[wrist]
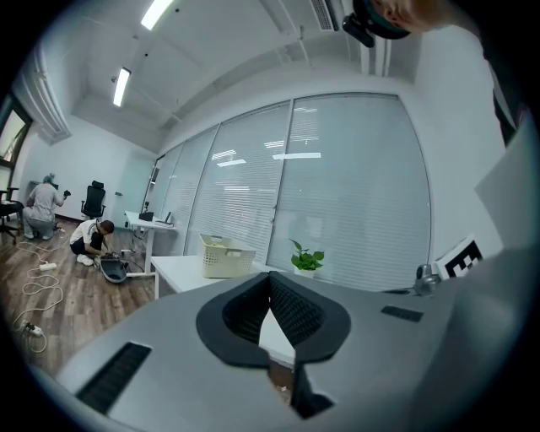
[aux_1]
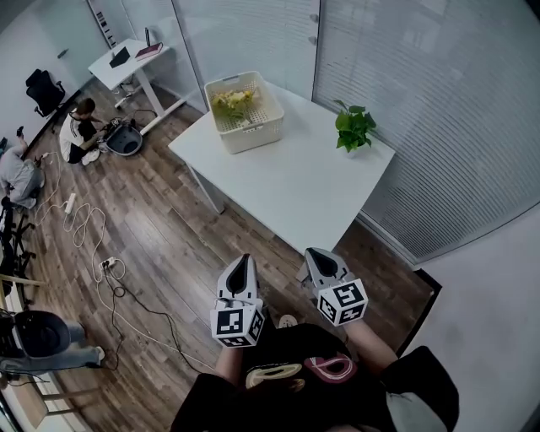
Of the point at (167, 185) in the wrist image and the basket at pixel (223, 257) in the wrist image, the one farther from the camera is the point at (167, 185) in the wrist image.
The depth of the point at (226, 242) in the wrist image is 0.851 m.
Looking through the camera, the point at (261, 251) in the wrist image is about 0.925 m away.
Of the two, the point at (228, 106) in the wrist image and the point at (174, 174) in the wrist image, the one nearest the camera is the point at (228, 106) in the wrist image.
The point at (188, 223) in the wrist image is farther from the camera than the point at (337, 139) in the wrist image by 0.595 m.
